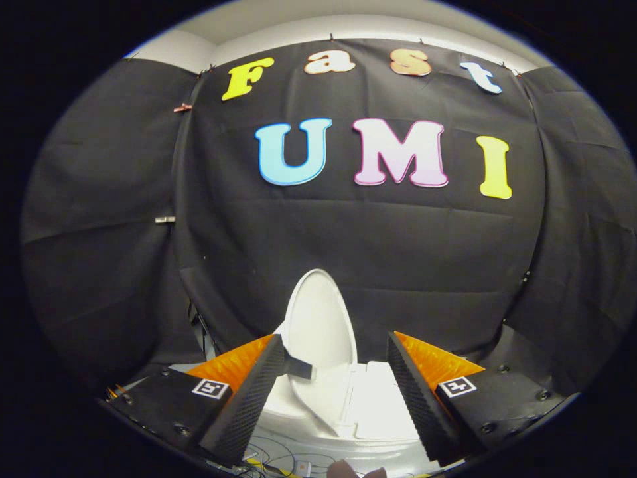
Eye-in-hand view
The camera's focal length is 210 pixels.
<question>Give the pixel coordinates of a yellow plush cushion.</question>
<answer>not in the image</answer>
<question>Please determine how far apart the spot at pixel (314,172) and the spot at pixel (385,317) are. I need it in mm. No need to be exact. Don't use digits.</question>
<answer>eight hundred twenty-four millimetres</answer>
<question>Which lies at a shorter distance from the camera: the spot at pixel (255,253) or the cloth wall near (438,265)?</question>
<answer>the cloth wall near (438,265)</answer>
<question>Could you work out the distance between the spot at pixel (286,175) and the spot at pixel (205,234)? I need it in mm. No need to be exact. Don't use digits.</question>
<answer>five hundred sixty-seven millimetres</answer>
